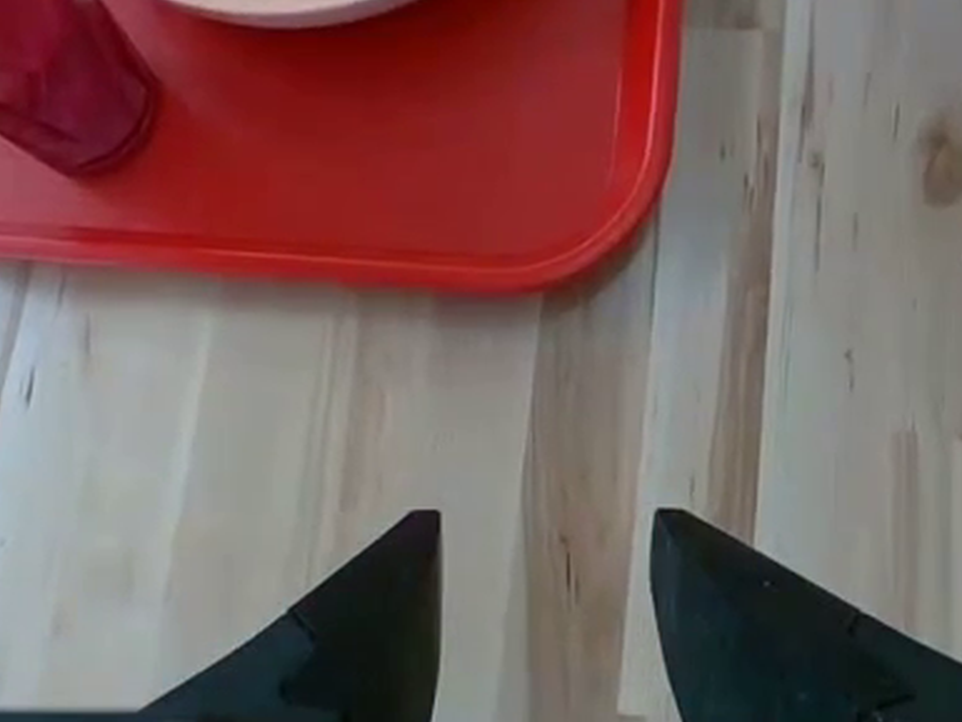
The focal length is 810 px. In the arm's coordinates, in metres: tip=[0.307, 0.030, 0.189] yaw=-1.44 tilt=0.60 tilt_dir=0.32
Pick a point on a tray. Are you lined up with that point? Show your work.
Tray: at (423, 148)
Spot straight below the gripper: (579, 587)
Gap right in the image ≈ -0.061 m
Gap up in the image ≈ 0.181 m
Image right, in the arm's axes = (cos(yaw), sin(yaw)) = (cos(-1.44), sin(-1.44)) = (0.130, -0.991)
Image up, in the arm's axes = (-sin(yaw), cos(yaw)) = (0.991, 0.130)
Move = gap right · image right + gap up · image up = -0.061 · (0.130, -0.991) + 0.181 · (0.991, 0.130) = (0.171, 0.084) m
Target = tip + move = (0.307, 0.030) + (0.171, 0.084) = (0.478, 0.114) m
Distance to move = √(0.171² + 0.084²) = 0.191 m
Lined up (within 0.02 m)? 0.191 ≥ 0.02, so no
